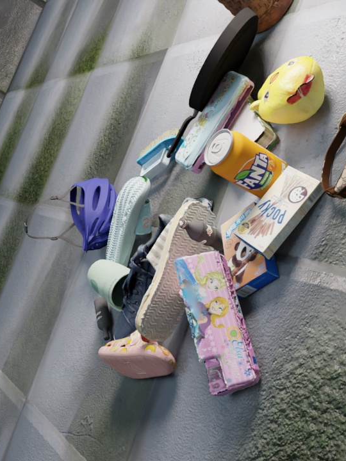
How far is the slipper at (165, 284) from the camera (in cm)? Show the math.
Edge pixels: (203, 202), (141, 335)
Physical span across the line of sight ≈ 27.2 cm
Span in the image = √((203 - 141)² + (335 - 202)²) = 147 px
Focal length ≈ 590 px
Depth = focal length × physical span / span in the image = 590 × 27.2 / 147 = 109.2 cm
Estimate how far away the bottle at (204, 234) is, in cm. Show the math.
Edge pixels: (179, 223), (222, 245)
Physical span across the line of sight ≈ 8.9 cm
Span in the image = √((222 - 179)² + (245 - 223)²) = 48 px
Depth = focal length × physical span / span in the image = 590 × 8.9 / 48 = 109.4 cm
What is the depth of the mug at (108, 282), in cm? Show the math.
Edge pixels: (121, 264), (111, 307)
Physical span across the line of sight ≈ 9.7 cm
Span in the image = √((121 - 111)² + (307 - 264)²) = 44 px
Depth = focal length × physical span / span in the image = 590 × 9.7 / 44 = 130.1 cm
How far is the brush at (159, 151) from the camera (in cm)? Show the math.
Edge pixels: (177, 128), (151, 180)
Physical span across the line of sight ≈ 13.4 cm
Span in the image = √((177 - 151)² + (180 - 128)²) = 58 px
Depth = focal length × physical span / span in the image = 590 × 13.4 / 58 = 136.3 cm
